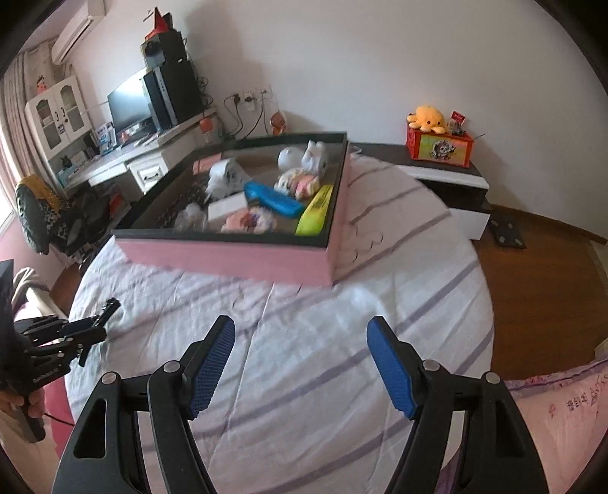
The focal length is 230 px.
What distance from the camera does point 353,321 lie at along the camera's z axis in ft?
0.571

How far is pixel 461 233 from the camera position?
0.217 meters

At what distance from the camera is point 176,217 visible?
276 mm

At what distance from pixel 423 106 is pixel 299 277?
43.91 inches

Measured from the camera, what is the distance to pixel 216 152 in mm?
372

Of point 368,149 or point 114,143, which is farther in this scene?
point 114,143

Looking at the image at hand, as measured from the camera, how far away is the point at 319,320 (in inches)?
7.08

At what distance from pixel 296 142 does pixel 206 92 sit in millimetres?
1247

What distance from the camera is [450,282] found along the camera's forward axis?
0.178m

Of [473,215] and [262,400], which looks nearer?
[262,400]

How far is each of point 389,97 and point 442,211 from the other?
3.517ft

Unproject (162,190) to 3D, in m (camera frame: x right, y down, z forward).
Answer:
(-0.217, -0.111, 0.315)

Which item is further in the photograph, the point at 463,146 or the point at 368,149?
the point at 368,149

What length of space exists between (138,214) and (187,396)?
1.021ft

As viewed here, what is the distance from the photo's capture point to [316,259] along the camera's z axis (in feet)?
0.585

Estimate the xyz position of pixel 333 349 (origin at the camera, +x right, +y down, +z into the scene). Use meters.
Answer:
(0.025, 0.065, 0.161)

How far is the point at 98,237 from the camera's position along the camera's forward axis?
130.9 cm
